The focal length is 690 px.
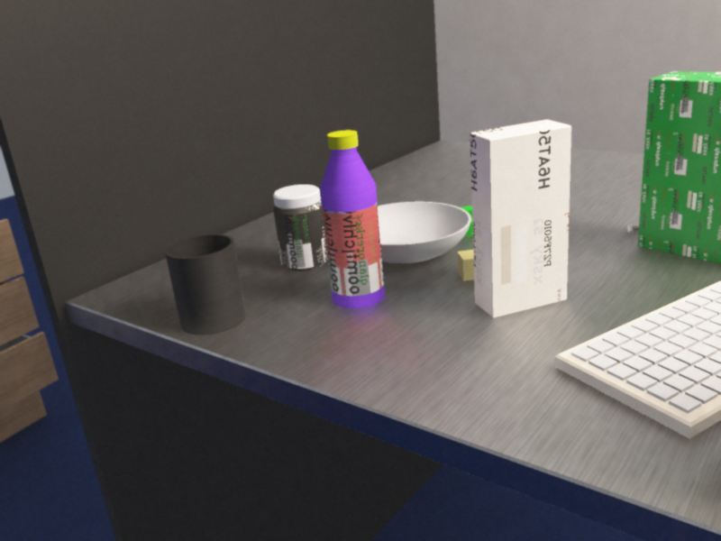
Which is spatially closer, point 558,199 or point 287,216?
point 558,199

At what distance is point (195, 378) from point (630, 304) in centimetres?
63.1

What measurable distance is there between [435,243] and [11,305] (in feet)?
4.773

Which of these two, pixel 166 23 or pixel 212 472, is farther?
pixel 212 472

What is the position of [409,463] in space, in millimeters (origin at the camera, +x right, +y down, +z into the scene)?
(114, 449, 1608)

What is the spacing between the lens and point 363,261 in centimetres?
72.7

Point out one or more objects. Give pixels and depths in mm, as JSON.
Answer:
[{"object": "bottle", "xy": [351, 225], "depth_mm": 710}, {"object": "bowl", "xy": [419, 229], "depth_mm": 928}, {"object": "jar", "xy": [300, 227], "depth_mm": 830}, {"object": "mug", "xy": [206, 283], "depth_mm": 699}]

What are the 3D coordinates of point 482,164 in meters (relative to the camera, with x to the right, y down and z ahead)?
(0.115, -0.100, 0.651)

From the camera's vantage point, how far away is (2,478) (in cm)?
185.5

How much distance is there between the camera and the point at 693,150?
74.8cm

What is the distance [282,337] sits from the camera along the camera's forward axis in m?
0.699

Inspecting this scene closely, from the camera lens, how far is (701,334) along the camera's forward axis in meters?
0.598

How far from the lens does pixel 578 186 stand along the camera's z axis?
42.49 inches

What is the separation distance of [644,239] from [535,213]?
22.9 centimetres

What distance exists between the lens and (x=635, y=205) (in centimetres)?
97.3

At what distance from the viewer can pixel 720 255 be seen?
0.764 metres

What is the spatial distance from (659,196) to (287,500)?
32.96 inches
